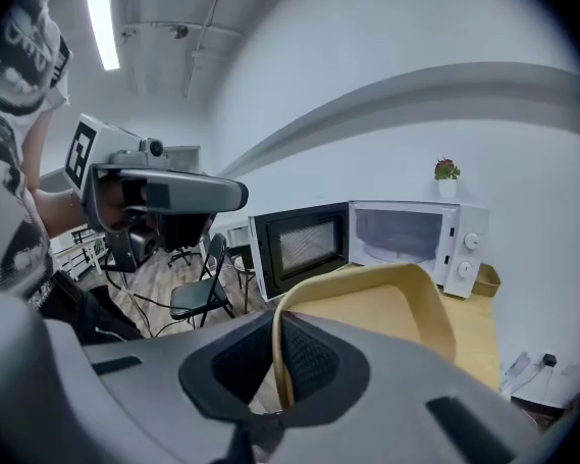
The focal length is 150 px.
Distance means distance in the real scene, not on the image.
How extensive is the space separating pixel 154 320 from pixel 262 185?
1.854 metres

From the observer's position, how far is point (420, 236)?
580 mm

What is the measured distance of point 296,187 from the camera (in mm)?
1222

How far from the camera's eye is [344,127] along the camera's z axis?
31.37 inches

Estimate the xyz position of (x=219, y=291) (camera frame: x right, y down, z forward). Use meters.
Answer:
(-0.479, 0.407, 0.949)

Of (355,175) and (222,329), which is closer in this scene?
(222,329)

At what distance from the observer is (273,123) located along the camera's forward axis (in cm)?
103.7

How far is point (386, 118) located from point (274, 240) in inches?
32.00

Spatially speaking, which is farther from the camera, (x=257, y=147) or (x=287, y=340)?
(x=257, y=147)

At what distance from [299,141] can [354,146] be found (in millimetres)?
470

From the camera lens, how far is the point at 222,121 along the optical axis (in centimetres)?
183.4

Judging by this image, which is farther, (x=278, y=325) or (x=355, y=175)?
(x=355, y=175)

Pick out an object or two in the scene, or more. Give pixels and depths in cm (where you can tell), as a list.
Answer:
- microwave (409, 240): 61.5 cm
- small plant (445, 170)
- container (379, 306): 14.0 cm

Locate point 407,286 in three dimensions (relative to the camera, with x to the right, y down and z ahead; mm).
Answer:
(134, 60, 148)

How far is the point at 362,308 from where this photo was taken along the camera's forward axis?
137mm

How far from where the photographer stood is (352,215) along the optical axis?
54.0 cm

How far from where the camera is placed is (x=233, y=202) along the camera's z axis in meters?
0.116

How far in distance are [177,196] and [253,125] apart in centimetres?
153.6
